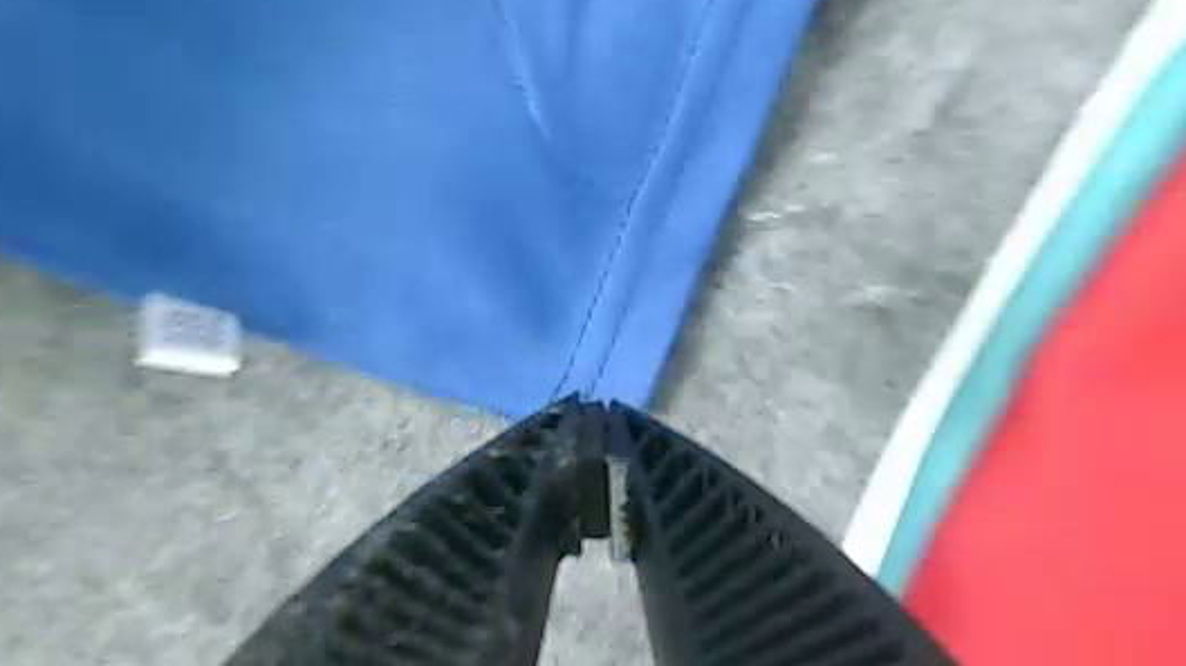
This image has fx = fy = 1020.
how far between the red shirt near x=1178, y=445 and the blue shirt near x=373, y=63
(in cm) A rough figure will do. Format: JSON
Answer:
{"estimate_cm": 15}
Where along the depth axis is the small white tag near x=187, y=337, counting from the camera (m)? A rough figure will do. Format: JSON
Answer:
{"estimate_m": 0.19}
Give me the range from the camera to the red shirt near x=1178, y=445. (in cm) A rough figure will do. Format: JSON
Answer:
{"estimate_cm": 17}
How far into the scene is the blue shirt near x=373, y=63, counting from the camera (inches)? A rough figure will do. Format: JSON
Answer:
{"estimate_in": 7}
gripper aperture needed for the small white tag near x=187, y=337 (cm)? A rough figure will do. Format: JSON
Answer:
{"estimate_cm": 2}
